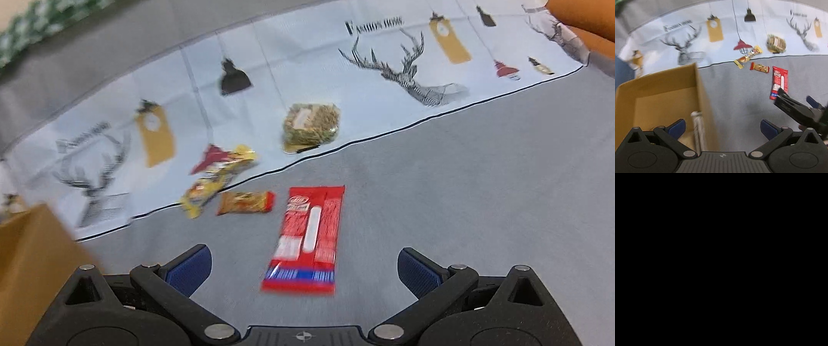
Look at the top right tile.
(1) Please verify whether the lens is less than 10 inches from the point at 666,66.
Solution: no
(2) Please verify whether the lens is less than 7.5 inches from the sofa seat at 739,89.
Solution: no
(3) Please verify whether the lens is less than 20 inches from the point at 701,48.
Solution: yes
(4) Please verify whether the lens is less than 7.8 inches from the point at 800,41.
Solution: no
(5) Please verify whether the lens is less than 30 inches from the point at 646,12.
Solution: yes
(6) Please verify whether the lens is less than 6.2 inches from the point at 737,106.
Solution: no
